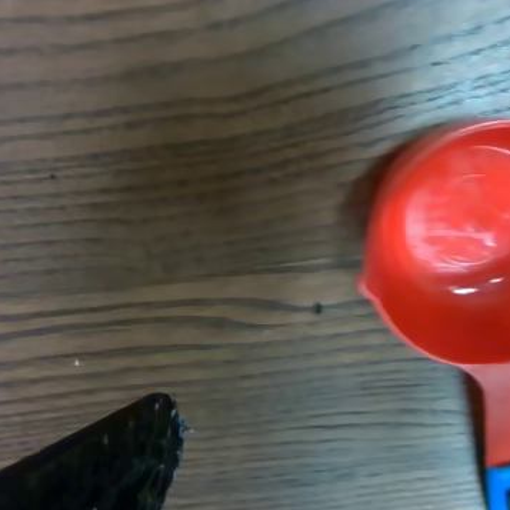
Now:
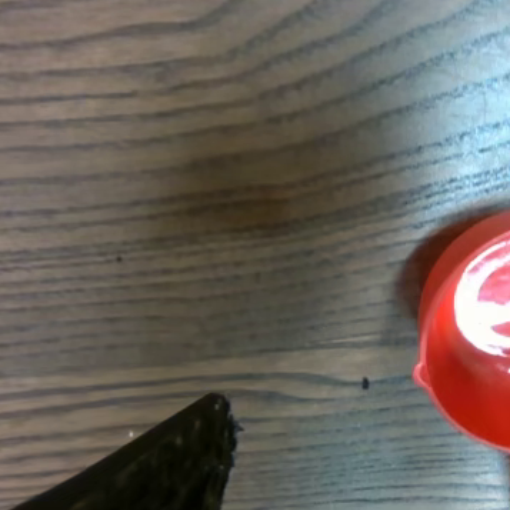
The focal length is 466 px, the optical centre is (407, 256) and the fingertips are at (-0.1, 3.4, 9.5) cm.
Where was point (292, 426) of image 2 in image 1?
[244, 352]
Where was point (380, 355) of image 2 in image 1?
[333, 278]
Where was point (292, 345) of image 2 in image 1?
[241, 268]
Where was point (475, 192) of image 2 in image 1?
[427, 108]
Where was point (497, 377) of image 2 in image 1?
[451, 298]
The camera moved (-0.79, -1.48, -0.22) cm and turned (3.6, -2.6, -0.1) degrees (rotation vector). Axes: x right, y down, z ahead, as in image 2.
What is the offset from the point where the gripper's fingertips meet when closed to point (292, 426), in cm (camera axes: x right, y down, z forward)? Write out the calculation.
Same point in image 1: (244, 352)
Lens distortion: small
Without the rotation = (244, 352) rotated by (-3.6, 2.6, 0.1) degrees = (265, 381)
Parallax in y = 381 - 426 = -45 px
Pixels from centre = 381 - 256 = 125 px
Depth = (focal length · move down - pixels from centre · move ahead) / parallax = (466 · (-1.48) - 125 · (-0.22)) / (-45) = (-689.68 - (-27.5)) / (-45) = -662.18 / (-45) = 14.7 cm
Right of the camera = (x - centre x) · depth / focal length = (292 - 407) · 14.7 / 466 = -3.6 cm
Down from the camera = (y - centre y) · depth / focal length = (426 - 256) · 14.7 / 466 = 5.4 cm
Offset = (right, down, depth) - fingertips = (-3.6, 5.4, 14.7) - (-0.1, 3.4, 9.5) = (-3.5, 2.0, 5.2) cm
Is that point where the fingertips would close? no
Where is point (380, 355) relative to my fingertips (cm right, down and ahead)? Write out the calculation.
Same point in image 1: (333, 278)
Lens distortion: small
Without the rotation = (333, 278) rotated by (-3.6, 2.6, 0.1) degrees = (354, 307)
Parallax in y = 307 - 355 = -48 px
Pixels from centre = 307 - 256 = 51 px
Depth = (focal length · move down - pixels from centre · move ahead) / parallax = (466 · (-1.48) - 51 · (-0.22)) / (-48) = (-689.68 - (-11.22)) / (-48) = -678.46 / (-48) = 14.1 cm
Right of the camera = (x - centre x) · depth / focal length = (380 - 407) · 14.1 / 466 = -0.8 cm
Down from the camera = (y - centre y) · depth / focal length = (355 - 256) · 14.1 / 466 = 3.0 cm
Offset = (right, down, depth) - fingertips = (-0.8, 3.0, 14.1) - (-0.1, 3.4, 9.5) = (-0.7, -0.4, 4.6) cm
Is that point where the fingertips would close? no
